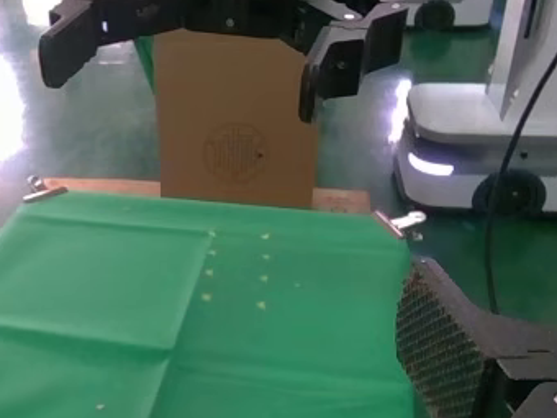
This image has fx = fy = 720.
nearer of the surface at 100,215 and the surface at 516,194:
The surface at 100,215
nearer of the surface at 235,56 and the surface at 375,331:
The surface at 375,331
viewer distance to the surface at 179,346:
0.789 m
the surface at 235,56 distance from the surface at 100,215:
0.640 m
the surface at 140,417 distance from viewpoint:
0.696 m
the surface at 280,407 depth from viewpoint:
0.729 m
direct distance the surface at 179,346–the surface at 140,417:
0.111 m
